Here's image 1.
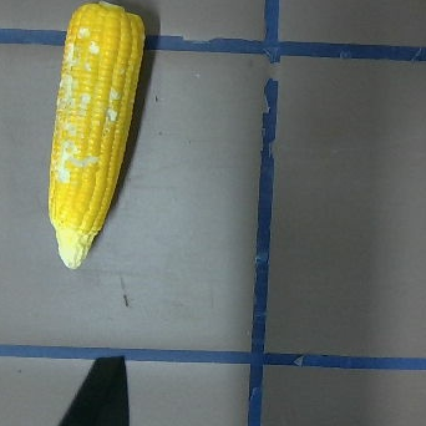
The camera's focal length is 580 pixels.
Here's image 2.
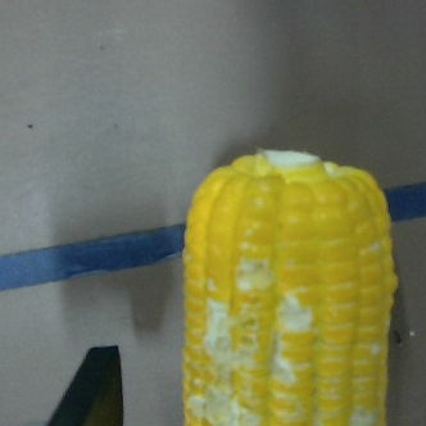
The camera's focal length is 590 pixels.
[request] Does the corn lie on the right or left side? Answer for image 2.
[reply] right
